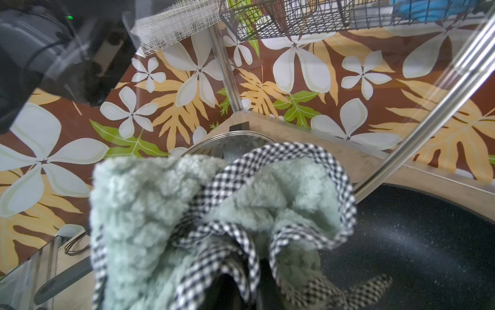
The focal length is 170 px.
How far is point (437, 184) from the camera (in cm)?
33.5
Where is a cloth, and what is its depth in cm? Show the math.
Location: (188, 218)
Endpoints: (91, 227), (353, 225)
Apparent span = √((353 - 91)² + (227 - 225)²) = 262 px
Actual span ≈ 9.3 cm
Depth = focal length × actual span / apparent span = 170 × 9.3 / 262 = 6.0 cm
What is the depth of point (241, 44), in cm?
58.0
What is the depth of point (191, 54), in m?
0.604
